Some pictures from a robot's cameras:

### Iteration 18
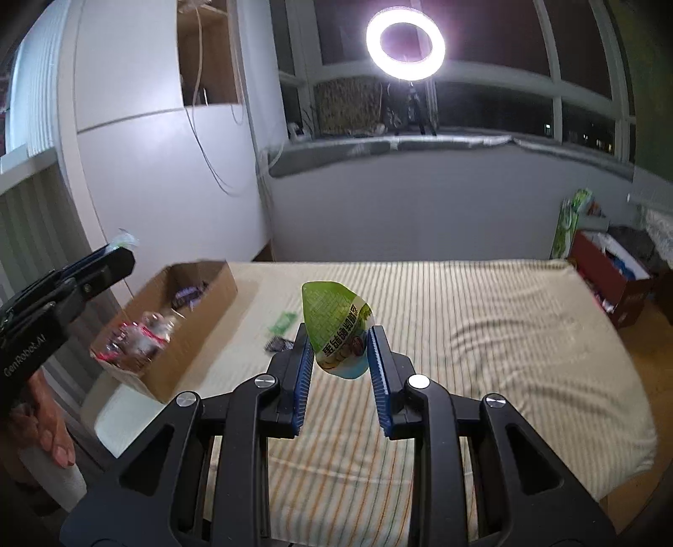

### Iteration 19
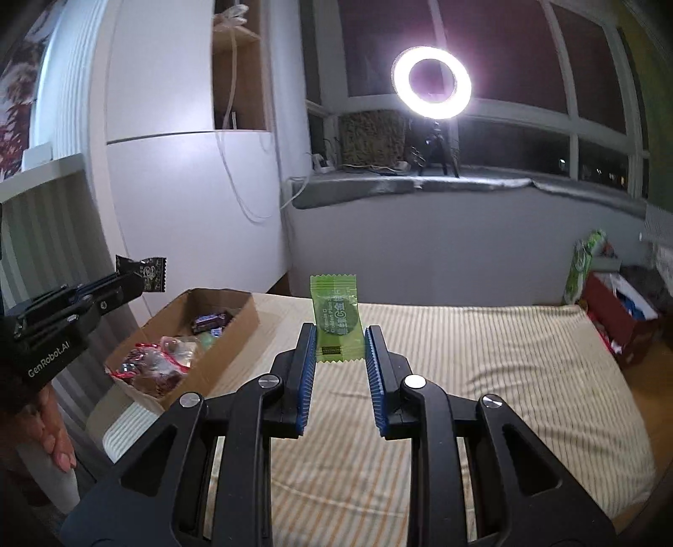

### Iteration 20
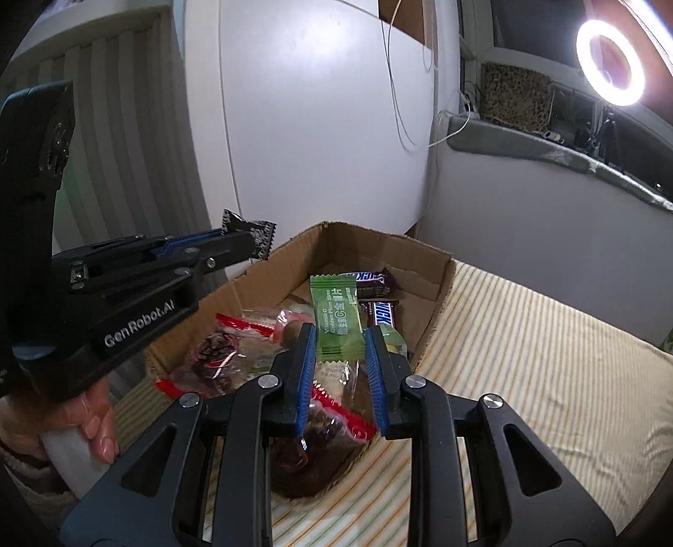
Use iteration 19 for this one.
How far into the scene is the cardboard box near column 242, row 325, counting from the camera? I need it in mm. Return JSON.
{"value_mm": 383}
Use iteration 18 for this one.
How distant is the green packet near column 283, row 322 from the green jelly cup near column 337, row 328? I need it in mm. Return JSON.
{"value_mm": 266}
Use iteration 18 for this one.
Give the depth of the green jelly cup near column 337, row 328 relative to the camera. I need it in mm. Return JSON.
{"value_mm": 111}
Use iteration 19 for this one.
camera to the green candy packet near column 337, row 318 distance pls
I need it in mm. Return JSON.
{"value_mm": 124}
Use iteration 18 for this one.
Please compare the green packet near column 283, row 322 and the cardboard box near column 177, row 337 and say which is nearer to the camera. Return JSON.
{"value": "cardboard box"}
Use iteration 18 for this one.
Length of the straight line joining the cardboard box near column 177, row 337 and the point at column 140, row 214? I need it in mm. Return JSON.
{"value_mm": 299}
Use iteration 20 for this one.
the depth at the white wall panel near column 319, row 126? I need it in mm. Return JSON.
{"value_mm": 303}
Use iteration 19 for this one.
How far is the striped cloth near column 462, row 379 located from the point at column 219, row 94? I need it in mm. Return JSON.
{"value_mm": 1085}
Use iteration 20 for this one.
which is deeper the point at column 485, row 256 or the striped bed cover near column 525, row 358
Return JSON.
{"value": "point at column 485, row 256"}
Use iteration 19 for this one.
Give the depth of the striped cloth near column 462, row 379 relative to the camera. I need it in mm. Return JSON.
{"value_mm": 286}
